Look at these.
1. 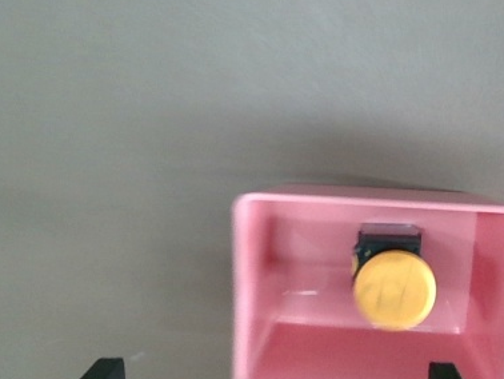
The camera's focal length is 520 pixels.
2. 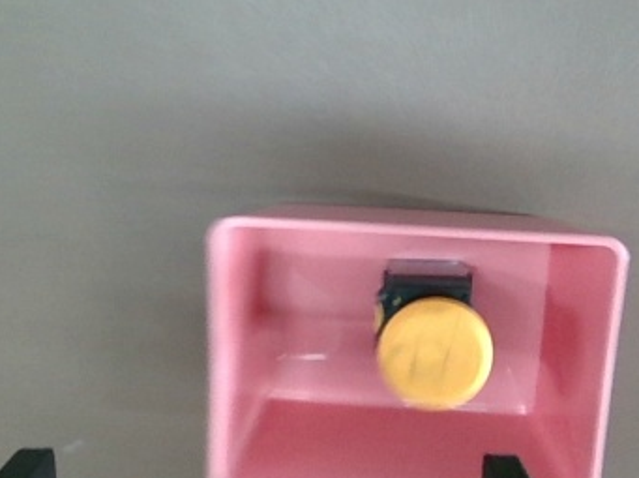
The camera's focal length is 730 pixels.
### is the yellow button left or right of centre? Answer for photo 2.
Right.

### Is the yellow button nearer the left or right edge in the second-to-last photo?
Right.

